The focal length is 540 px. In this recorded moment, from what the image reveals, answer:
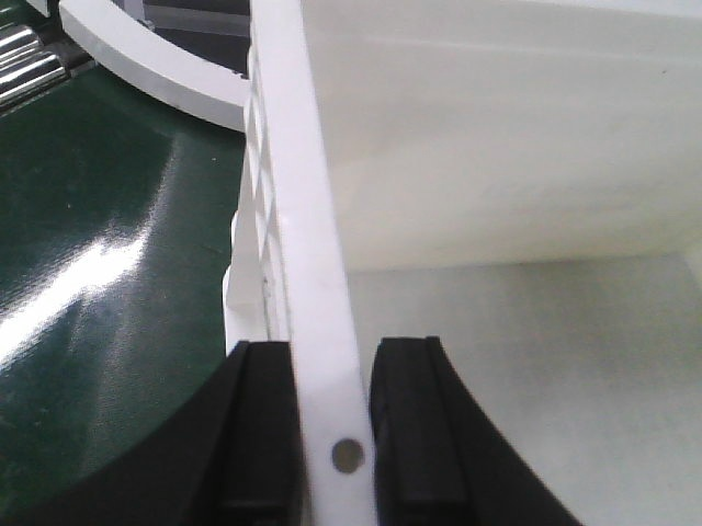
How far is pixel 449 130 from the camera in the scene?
21.9 centimetres

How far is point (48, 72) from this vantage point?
47.7 centimetres

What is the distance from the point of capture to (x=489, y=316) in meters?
0.373

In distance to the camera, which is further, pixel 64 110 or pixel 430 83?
pixel 64 110

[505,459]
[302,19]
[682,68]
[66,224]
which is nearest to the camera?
[505,459]

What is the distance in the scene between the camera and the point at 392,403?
8.6 centimetres

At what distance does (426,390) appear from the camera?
0.090m

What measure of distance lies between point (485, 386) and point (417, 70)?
0.796 ft

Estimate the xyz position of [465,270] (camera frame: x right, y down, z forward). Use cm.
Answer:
(8.8, 2.0, 37.9)

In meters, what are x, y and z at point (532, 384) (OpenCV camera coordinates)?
(0.125, 0.093, 0.355)

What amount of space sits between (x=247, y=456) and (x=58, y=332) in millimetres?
329

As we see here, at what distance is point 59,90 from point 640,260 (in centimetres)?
49.6

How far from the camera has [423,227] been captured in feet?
1.020

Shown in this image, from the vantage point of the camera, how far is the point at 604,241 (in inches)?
14.94

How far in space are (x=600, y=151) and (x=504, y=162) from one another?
46 mm

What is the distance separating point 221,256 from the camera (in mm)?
412

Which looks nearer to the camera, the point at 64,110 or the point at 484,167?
the point at 484,167

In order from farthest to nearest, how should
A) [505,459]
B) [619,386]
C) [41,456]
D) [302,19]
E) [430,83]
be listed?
[619,386] → [41,456] → [430,83] → [302,19] → [505,459]

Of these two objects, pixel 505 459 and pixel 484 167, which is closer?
pixel 505 459

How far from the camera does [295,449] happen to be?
83mm

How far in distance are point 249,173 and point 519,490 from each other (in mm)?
165

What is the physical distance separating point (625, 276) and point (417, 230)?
0.650ft

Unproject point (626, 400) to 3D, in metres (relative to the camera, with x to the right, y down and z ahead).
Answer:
(0.189, 0.105, 0.360)
